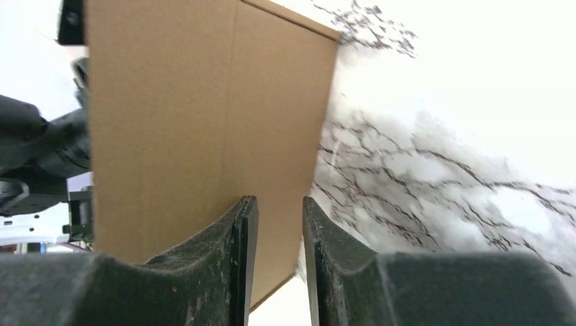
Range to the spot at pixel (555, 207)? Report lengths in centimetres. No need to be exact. 11
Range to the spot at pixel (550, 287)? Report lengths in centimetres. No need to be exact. 3
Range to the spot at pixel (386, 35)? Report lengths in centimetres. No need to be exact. 16
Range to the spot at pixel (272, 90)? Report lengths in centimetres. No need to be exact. 16
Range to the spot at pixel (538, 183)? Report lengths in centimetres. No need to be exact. 11
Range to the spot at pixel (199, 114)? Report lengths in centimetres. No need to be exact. 13
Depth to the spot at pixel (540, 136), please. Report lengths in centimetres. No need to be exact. 11
